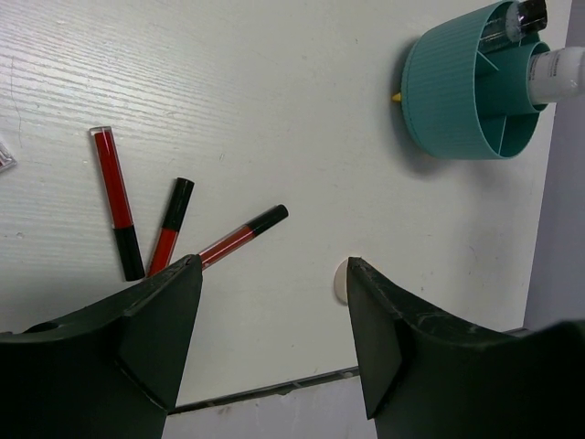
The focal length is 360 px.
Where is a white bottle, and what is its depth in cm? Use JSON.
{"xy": [558, 70], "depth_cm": 29.9}
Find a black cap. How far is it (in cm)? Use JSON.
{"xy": [535, 22], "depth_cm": 32.5}
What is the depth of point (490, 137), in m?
0.360
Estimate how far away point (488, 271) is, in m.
0.562
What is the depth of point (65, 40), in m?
0.217
